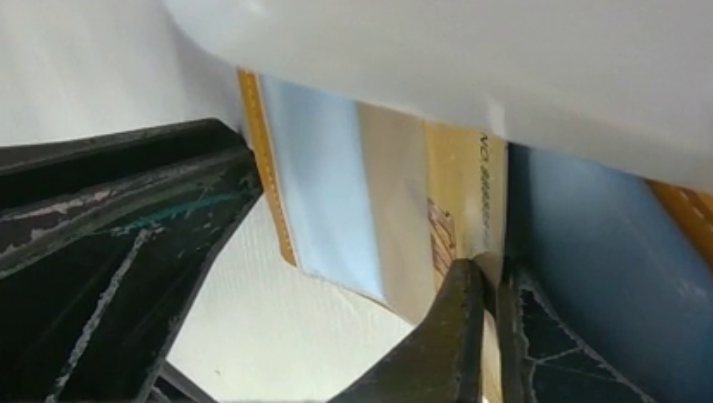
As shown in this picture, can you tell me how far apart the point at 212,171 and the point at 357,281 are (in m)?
0.045

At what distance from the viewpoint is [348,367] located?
0.836ft

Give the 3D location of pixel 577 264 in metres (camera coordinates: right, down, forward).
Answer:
(0.038, 0.011, 0.124)

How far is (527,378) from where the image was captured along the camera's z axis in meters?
0.084

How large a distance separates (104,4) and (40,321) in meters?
0.098

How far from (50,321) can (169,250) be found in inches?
1.17

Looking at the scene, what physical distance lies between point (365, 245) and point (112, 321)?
2.49 inches

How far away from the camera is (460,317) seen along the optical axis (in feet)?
0.349

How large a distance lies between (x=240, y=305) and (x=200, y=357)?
7.7cm

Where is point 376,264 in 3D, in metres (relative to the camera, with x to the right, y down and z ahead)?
(0.006, 0.016, 0.189)

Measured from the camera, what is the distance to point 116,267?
18.9cm

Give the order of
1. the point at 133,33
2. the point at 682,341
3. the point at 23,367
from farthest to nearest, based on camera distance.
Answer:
the point at 133,33 > the point at 23,367 > the point at 682,341

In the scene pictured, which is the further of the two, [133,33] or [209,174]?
[133,33]

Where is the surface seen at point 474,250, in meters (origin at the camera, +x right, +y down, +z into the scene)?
(0.023, 0.009, 0.142)

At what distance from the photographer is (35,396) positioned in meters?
0.184

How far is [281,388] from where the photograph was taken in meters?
0.310

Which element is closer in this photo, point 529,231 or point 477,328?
point 477,328

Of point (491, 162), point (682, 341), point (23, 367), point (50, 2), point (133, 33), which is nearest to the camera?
point (682, 341)

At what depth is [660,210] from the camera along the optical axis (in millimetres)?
107

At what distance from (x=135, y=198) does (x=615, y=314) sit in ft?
0.375

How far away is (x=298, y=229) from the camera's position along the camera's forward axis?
20.3 cm

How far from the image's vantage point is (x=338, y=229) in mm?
191

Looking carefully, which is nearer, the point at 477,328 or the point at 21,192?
the point at 477,328
